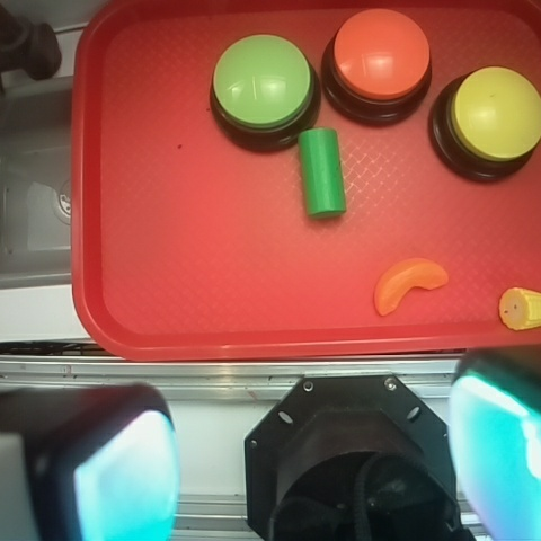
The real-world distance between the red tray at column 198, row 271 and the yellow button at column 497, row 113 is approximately 25.5 cm.
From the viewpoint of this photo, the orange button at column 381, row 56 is 26.5 cm away.
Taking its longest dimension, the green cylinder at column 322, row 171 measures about 6.5 cm.
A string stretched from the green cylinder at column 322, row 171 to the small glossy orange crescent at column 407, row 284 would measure 10.6 cm.
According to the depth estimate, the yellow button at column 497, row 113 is 26.6 cm from the camera.
